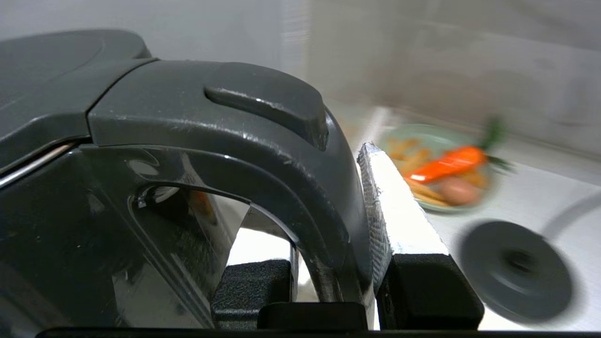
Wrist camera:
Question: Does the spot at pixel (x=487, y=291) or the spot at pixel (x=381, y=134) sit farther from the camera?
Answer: the spot at pixel (x=381, y=134)

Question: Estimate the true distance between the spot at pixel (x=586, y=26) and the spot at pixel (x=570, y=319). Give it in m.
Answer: 0.373 meters

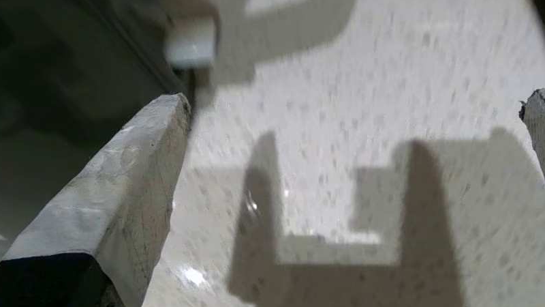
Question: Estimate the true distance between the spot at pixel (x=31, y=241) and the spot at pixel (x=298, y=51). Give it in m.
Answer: 0.152 meters

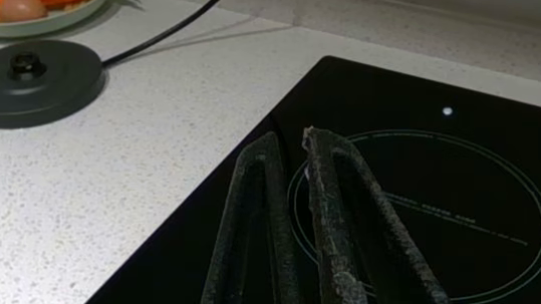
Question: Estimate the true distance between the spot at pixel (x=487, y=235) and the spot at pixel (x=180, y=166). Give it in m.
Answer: 0.240 meters

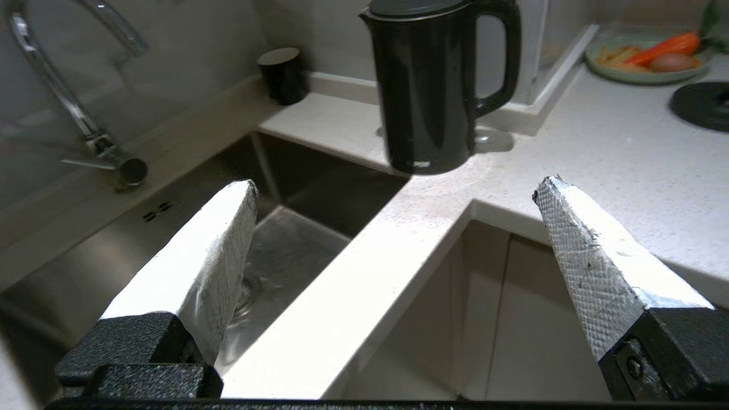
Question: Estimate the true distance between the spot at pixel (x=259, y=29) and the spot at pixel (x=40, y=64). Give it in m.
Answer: 0.431 meters

